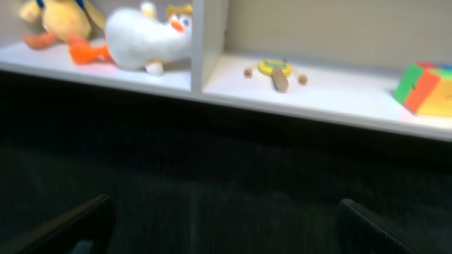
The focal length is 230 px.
(1) Tell me which way, left or right, the TCP should go for the multicoloured puzzle cube.
Solution: right
(2) please estimate depth for the multicoloured puzzle cube
Solution: 0.273 m
